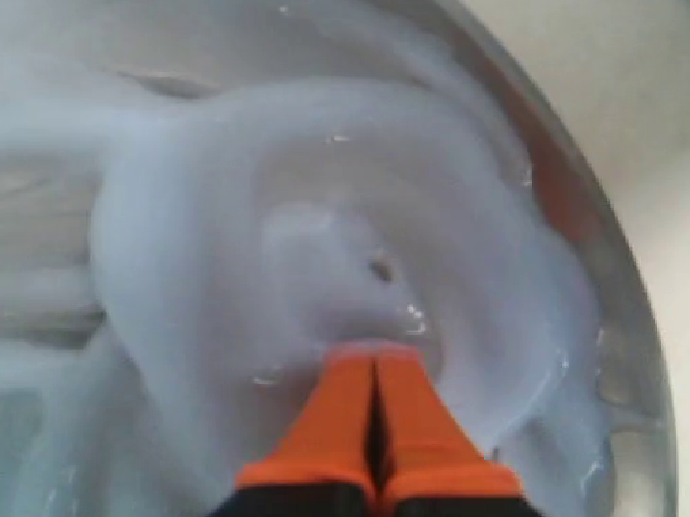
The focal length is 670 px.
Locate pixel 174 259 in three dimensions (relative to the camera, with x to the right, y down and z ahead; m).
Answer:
(-0.028, 0.000, 0.111)

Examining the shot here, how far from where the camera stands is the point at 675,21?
0.12 m

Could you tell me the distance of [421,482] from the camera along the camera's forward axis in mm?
78

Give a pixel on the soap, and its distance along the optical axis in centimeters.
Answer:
(281, 240), 11.5 centimeters

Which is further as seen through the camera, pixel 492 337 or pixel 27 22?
pixel 492 337

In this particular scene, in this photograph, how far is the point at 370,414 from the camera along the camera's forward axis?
102mm

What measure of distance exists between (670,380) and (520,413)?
38 mm

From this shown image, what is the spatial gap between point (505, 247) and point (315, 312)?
0.04 metres

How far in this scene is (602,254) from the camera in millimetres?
131

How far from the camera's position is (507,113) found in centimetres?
12.0

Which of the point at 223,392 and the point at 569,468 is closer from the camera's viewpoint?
the point at 223,392

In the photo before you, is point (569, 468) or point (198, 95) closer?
point (198, 95)

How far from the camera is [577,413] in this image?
0.441 feet

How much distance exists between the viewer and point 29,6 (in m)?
0.10

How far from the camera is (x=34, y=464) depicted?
0.368 ft

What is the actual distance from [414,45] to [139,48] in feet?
0.15

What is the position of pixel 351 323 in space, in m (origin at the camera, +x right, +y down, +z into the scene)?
(0.001, 0.012, 0.120)

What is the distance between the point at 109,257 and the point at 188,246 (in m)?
0.01
